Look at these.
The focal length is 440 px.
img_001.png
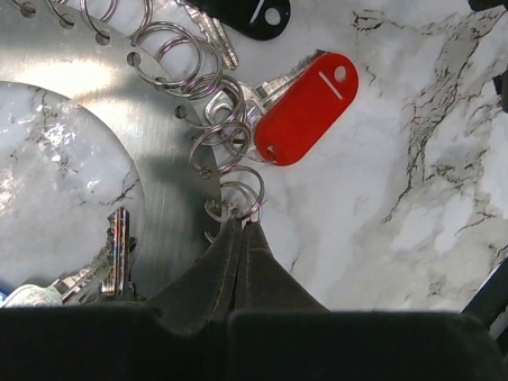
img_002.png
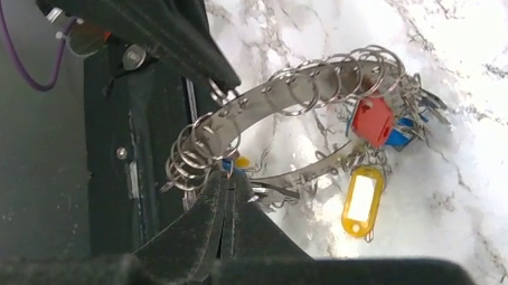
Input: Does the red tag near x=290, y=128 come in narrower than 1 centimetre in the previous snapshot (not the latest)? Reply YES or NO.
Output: NO
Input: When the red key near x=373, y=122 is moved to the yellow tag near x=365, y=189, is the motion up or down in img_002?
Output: down
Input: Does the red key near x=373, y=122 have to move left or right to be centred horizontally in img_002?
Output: left
